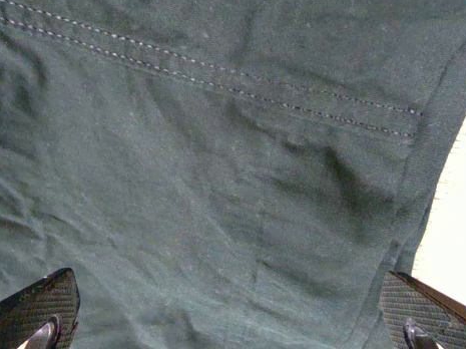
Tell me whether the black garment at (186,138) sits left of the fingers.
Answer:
yes
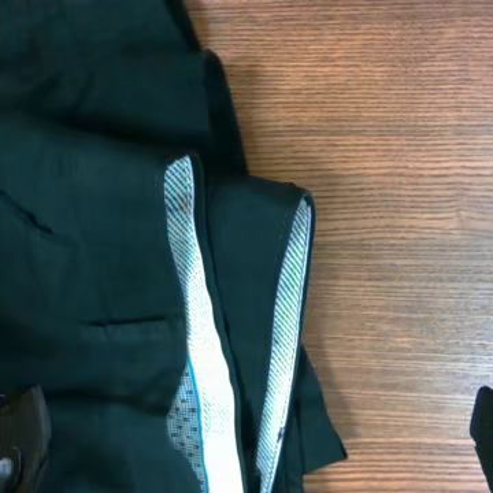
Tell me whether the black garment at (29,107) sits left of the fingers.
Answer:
yes
